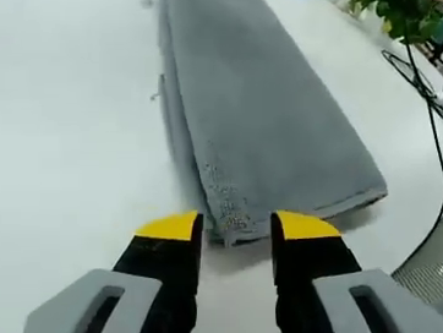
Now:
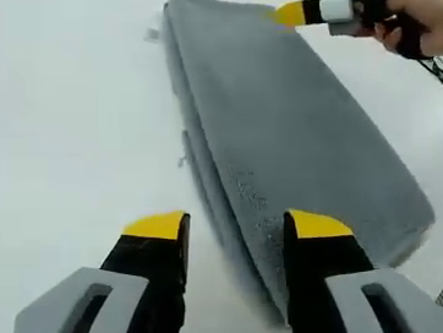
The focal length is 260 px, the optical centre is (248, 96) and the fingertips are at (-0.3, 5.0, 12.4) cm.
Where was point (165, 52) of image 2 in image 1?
[158, 22]
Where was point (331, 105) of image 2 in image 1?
[305, 94]
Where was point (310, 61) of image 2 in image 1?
[290, 52]
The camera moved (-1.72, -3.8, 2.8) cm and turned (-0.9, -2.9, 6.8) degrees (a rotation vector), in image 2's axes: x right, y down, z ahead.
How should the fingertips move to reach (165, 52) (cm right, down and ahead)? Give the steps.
Match in image 1: (158, 22)
Lens distortion: too large to triangulate
Depth by eye: about 25.8 cm
Right of the camera: about -8.6 cm
Down from the camera: about -4.6 cm
Offset = (right, down, depth) - fingertips = (-8.6, -4.6, 25.8) - (-0.3, 5.0, 12.4) = (-8.3, -9.6, 13.4) cm
If I closed now, would that point be between the fingertips? no
